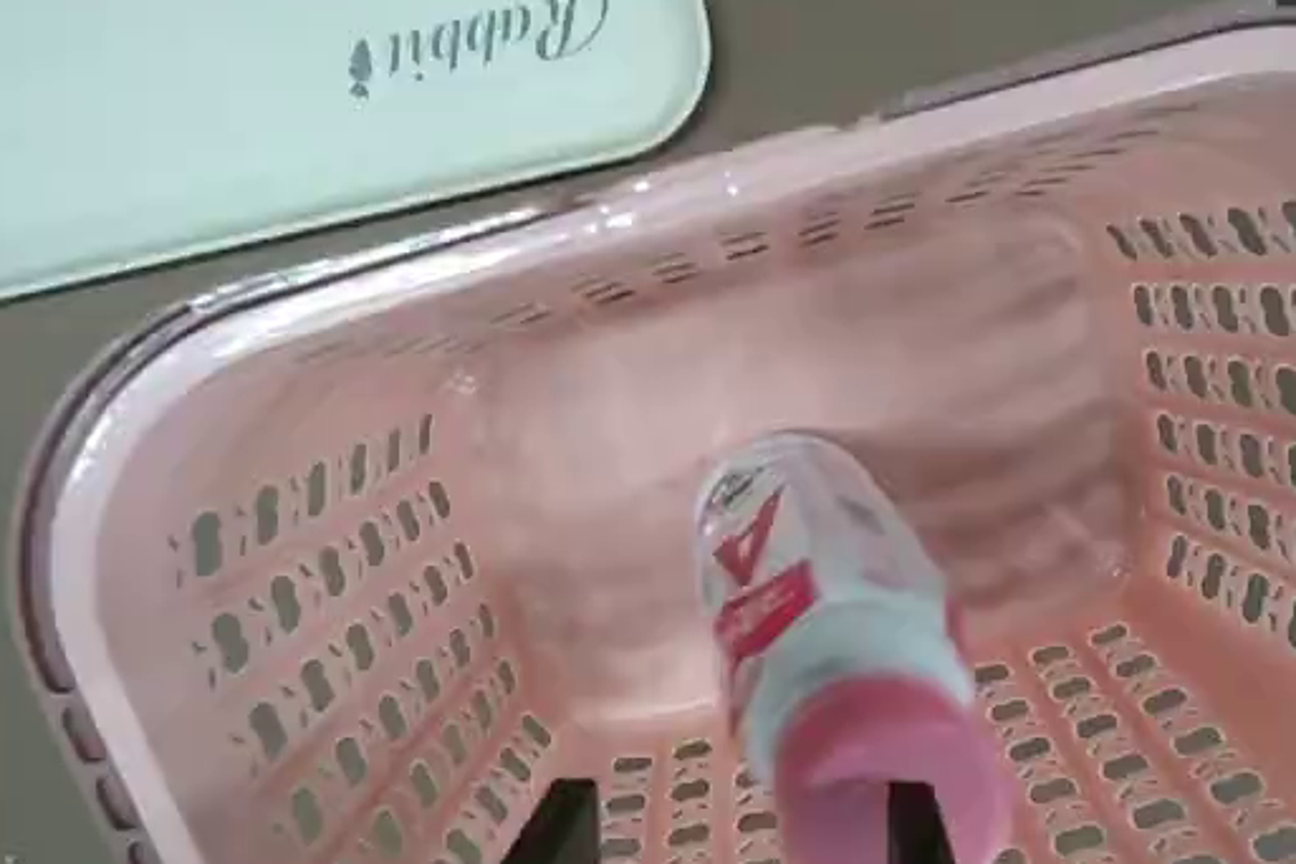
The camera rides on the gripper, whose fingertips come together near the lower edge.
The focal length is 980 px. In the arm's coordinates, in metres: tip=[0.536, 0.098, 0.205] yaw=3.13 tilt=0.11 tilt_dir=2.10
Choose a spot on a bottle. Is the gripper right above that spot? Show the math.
Bottle: pixel (847, 678)
Going straight down, the gripper lands at: (746, 822)
Offset right in the picture ≈ 0.018 m
Offset up in the picture ≈ 0.019 m
Picture right, in the arm's axes = (cos(yaw), sin(yaw)) = (cos(3.13), sin(3.13)) = (-1.000, 0.012)
Picture up, in the arm's axes = (-sin(yaw), cos(yaw)) = (-0.012, -1.000)
Move = offset right × picture right + offset up × picture up = 0.018 × (-1.000, 0.012) + 0.019 × (-0.012, -1.000) = (-0.018, -0.019) m
New position = tip + move = (0.536, 0.098) + (-0.018, -0.019) = (0.518, 0.079) m
Distance to move = √((-0.018)² + (-0.019)²) = 0.026 m
Lined up (within 0.02 m)? 0.026 ≥ 0.02, so no
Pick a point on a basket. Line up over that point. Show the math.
Basket: pixel (1188, 319)
Going straight down, the gripper lands at: (746, 822)
Offset right in the picture ≈ 0.132 m
Offset up in the picture ≈ 0.074 m
Picture right, in the arm's axes = (cos(yaw), sin(yaw)) = (cos(3.13), sin(3.13)) = (-1.000, 0.012)
Picture up, in the arm's axes = (-sin(yaw), cos(yaw)) = (-0.012, -1.000)
Move = offset right × picture right + offset up × picture up = 0.132 × (-1.000, 0.012) + 0.074 × (-0.012, -1.000) = (-0.133, -0.072) m
New position = tip + move = (0.536, 0.098) + (-0.133, -0.072) = (0.403, 0.026) m
Distance to move = √((-0.133)² + (-0.072)²) = 0.151 m
Already lined up (within 0.02 m)? 0.151 ≥ 0.02, so no
